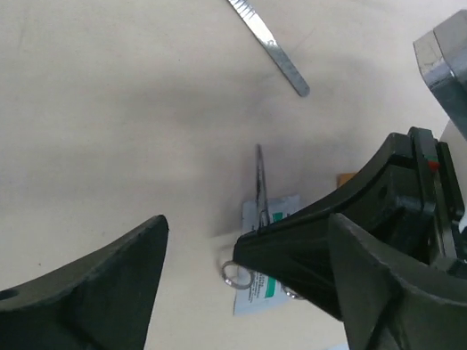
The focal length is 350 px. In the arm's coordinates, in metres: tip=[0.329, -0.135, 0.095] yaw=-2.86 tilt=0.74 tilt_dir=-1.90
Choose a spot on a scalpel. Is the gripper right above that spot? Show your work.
Scalpel: at (254, 20)
Spot straight below the gripper: (192, 171)
Gap right in the picture ~ 0.043 m
Gap up in the picture ~ 0.092 m
Picture right, in the arm's axes = (cos(yaw), sin(yaw)) = (cos(-2.86), sin(-2.86)) = (-0.961, -0.278)
Picture up, in the arm's axes = (-sin(yaw), cos(yaw)) = (0.278, -0.961)
Move = gap right * picture right + gap up * picture up = 0.043 * (-0.961, -0.278) + 0.092 * (0.278, -0.961) = (-0.016, -0.100) m
Target = tip + move = (0.329, -0.135) + (-0.016, -0.100) = (0.313, -0.235) m
Distance to move = sqrt((-0.016)**2 + (-0.100)**2) = 0.101 m
Lined up (within 0.02 m)? 0.101 >= 0.02, so no
